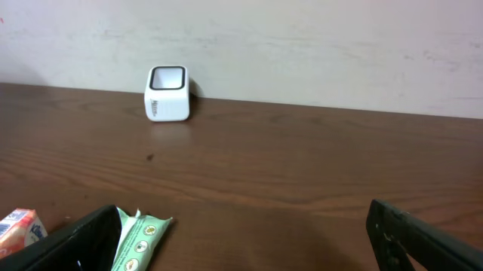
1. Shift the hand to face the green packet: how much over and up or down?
10.1 cm to the left, 12.4 cm down.
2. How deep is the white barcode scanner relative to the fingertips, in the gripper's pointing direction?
40.5 cm.
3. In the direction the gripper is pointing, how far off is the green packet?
12.1 cm.
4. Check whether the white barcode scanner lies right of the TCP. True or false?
False.
